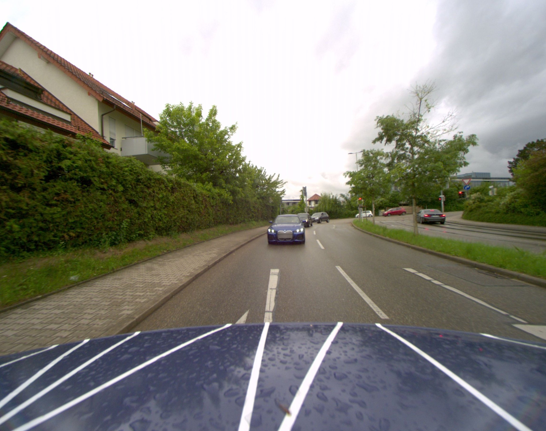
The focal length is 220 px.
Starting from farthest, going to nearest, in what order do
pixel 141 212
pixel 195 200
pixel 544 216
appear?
pixel 544 216
pixel 195 200
pixel 141 212

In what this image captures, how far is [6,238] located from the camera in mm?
3873

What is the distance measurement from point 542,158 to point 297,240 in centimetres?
1656

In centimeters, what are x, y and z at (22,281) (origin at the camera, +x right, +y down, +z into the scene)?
(-469, 123, 392)

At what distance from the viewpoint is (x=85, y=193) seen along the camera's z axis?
5600 mm

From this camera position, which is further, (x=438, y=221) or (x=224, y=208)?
(x=438, y=221)

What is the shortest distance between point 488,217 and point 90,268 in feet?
89.4

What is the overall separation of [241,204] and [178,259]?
1327 centimetres

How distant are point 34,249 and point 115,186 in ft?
7.95

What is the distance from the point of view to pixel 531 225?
15.3 metres

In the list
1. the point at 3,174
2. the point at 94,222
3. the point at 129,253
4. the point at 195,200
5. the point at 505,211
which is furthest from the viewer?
the point at 505,211

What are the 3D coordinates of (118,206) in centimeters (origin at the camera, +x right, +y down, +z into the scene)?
(-468, -27, 640)

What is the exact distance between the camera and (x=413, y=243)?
926cm

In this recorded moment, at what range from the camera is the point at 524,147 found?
165 ft

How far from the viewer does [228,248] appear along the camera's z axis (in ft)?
31.6

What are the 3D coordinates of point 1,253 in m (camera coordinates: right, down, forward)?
(-5.05, 0.70, 3.87)

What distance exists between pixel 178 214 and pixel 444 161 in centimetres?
1095

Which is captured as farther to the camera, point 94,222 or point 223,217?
point 223,217

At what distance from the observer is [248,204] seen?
22.2 m

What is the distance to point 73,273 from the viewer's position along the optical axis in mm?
4678

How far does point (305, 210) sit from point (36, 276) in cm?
4679

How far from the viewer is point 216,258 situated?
7.71 metres

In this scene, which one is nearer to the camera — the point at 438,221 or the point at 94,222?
the point at 94,222
